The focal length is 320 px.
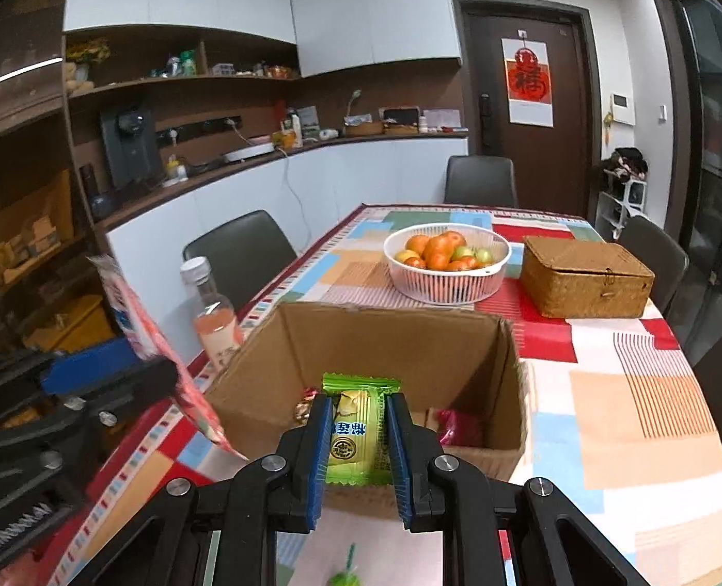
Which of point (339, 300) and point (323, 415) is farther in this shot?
point (339, 300)

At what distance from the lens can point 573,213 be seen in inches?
80.47

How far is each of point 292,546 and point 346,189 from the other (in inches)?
82.03

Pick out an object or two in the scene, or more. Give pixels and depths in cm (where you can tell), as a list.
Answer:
- table (638,425)
- green candy (357,425): 10.4 cm

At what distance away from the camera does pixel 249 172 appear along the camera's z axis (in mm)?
1304

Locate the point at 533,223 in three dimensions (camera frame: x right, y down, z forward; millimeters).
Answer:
(564, -238, 919)

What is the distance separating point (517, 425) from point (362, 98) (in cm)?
234.3

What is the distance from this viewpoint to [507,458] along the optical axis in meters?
0.150

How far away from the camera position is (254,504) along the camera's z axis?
2.21 inches

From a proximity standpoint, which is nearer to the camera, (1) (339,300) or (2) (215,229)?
(1) (339,300)

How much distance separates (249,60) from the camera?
5.315 ft

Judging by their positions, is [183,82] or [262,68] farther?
[262,68]

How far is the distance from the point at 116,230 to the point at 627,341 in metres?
1.276

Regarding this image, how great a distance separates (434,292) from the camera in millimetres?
549

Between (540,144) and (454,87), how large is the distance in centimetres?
75.1

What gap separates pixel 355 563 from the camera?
212mm

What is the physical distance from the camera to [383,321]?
305mm

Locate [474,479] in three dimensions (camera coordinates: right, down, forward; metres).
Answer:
(0.028, 0.045, 0.065)
